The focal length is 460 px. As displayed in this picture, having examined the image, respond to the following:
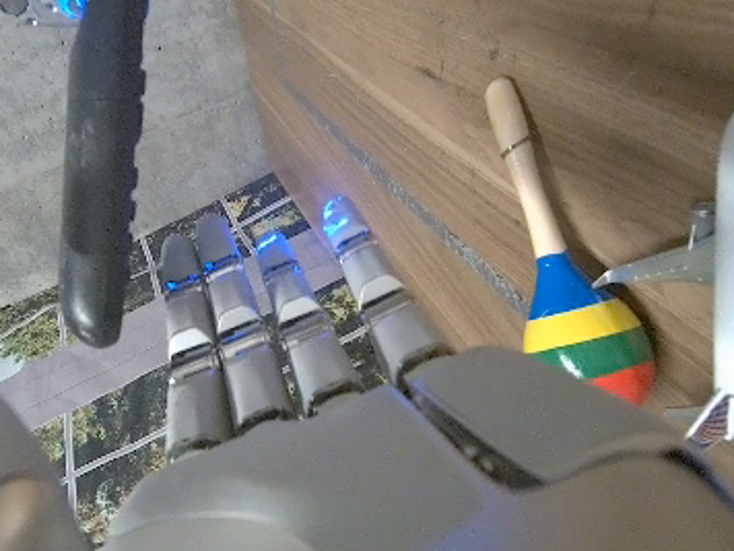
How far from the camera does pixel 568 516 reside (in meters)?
0.06

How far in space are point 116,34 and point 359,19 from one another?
362 millimetres

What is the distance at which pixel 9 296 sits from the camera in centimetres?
84.5

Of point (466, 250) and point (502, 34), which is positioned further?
point (466, 250)

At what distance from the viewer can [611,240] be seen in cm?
28.7

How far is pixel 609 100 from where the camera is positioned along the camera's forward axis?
10.27 inches

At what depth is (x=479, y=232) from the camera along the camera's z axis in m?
0.39

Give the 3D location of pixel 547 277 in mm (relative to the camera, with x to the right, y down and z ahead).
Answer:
(93, 3, 288)

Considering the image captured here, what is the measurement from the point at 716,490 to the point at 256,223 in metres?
0.92

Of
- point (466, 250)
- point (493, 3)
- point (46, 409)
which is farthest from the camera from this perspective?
point (46, 409)

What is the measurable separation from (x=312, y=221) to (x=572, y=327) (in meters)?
0.63

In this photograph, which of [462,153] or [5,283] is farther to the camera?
[5,283]

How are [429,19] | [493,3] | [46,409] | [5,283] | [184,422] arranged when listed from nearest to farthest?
[184,422] → [493,3] → [429,19] → [46,409] → [5,283]

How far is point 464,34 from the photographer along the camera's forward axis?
33.3cm

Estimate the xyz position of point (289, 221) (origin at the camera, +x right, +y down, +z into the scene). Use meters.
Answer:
(-0.160, -0.097, 0.919)

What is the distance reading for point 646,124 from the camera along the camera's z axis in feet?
0.82

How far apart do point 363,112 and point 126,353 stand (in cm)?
52.0

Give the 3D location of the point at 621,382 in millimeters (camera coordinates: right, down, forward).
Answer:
(119, 50, 263)

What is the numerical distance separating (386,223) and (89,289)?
44.5 centimetres

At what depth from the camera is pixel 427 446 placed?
68 mm

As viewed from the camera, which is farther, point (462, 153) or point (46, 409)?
point (46, 409)

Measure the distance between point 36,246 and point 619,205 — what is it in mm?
989

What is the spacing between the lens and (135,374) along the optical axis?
67.0 cm
